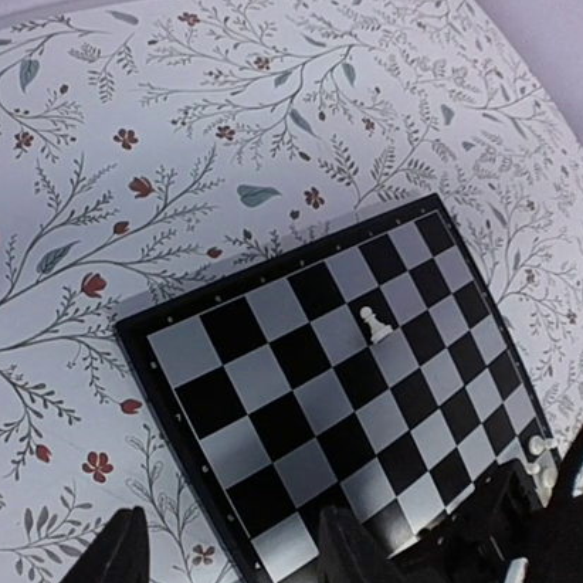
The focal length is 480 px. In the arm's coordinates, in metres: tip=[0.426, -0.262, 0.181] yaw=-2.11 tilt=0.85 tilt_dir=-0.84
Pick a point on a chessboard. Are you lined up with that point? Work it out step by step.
Chessboard: at (288, 416)
Going straight down, the gripper lands at: (133, 482)
Gap right in the picture ≈ 0.086 m
Gap up in the picture ≈ 0.040 m
Picture right, in the arm's axes = (cos(yaw), sin(yaw)) = (cos(-2.11), sin(-2.11)) = (-0.513, -0.858)
Picture up, in the arm's axes = (-sin(yaw), cos(yaw)) = (0.858, -0.513)
Move = gap right × picture right + gap up × picture up = 0.086 × (-0.513, -0.858) + 0.040 × (0.858, -0.513) = (-0.010, -0.094) m
Goal = tip + move = (0.426, -0.262) + (-0.010, -0.094) = (0.416, -0.356) m
Distance to move = √((-0.010)² + (-0.094)²) = 0.095 m
Lined up (within 0.02 m)? 0.095 ≥ 0.02, so no
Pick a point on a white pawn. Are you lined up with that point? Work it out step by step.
White pawn: at (380, 331)
Going straight down, the gripper lands at: (133, 482)
Gap right in the picture ≈ 0.153 m
Gap up in the picture ≈ 0.094 m
Picture right, in the arm's axes = (cos(yaw), sin(yaw)) = (cos(-2.11), sin(-2.11)) = (-0.513, -0.858)
Picture up, in the arm's axes = (-sin(yaw), cos(yaw)) = (0.858, -0.513)
Move = gap right × picture right + gap up × picture up = 0.153 × (-0.513, -0.858) + 0.094 × (0.858, -0.513) = (0.002, -0.179) m
Goal = tip + move = (0.426, -0.262) + (0.002, -0.179) = (0.428, -0.441) m
Distance to move = √(0.002² + (-0.179)²) = 0.179 m
Lined up (within 0.02 m)? 0.179 ≥ 0.02, so no
